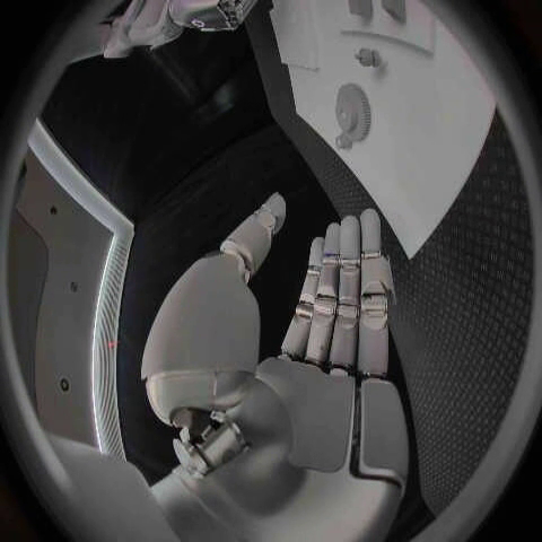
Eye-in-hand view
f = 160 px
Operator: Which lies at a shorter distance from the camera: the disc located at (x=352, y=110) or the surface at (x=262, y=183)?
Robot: The disc located at (x=352, y=110).
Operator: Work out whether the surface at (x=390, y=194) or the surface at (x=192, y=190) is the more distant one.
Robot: The surface at (x=192, y=190).
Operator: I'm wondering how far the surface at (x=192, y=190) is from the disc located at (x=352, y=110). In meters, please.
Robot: 1.591 m.
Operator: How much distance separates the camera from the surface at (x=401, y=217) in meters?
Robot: 0.143 m.
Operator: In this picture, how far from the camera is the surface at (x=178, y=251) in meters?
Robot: 1.156 m.
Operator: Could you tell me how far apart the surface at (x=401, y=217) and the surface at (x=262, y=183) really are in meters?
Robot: 1.248 m.
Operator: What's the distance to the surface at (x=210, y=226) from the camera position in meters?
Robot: 1.176 m.
